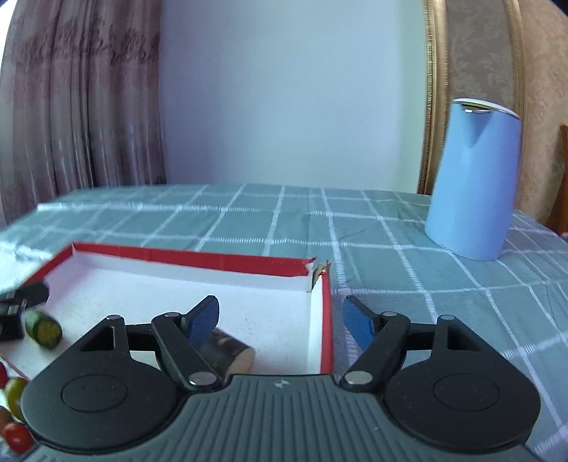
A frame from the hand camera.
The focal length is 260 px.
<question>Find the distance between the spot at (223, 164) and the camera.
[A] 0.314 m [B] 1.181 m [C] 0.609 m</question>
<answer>B</answer>
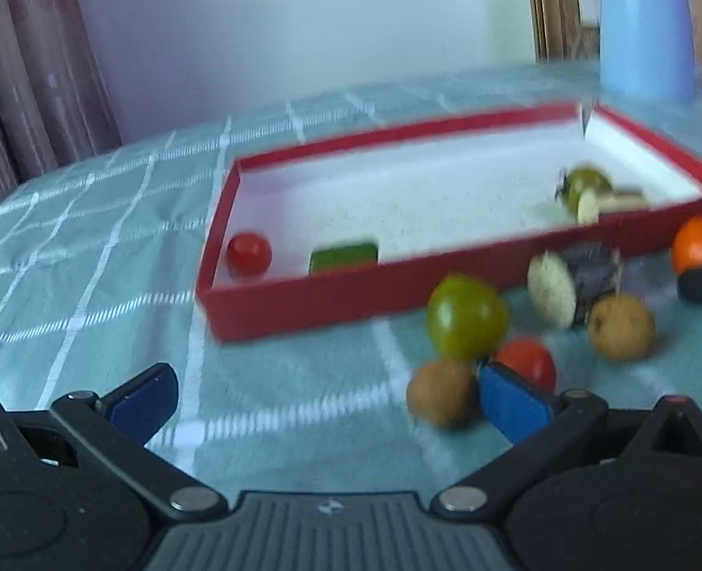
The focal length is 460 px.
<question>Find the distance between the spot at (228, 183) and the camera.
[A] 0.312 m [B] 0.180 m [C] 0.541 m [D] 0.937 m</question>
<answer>A</answer>
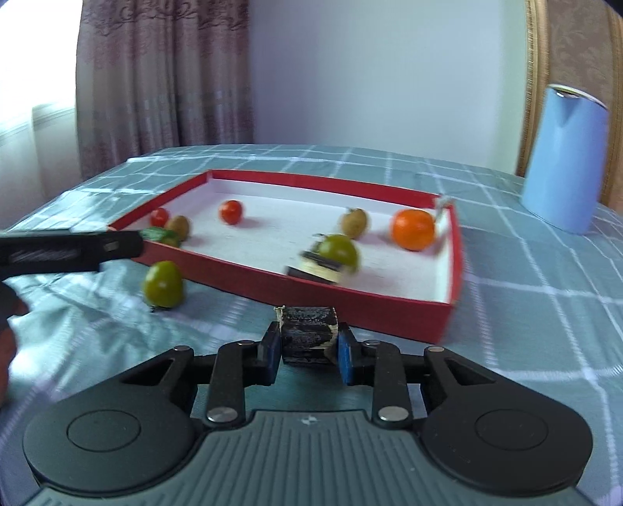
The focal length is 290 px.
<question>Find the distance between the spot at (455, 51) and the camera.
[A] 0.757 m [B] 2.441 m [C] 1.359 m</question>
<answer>A</answer>
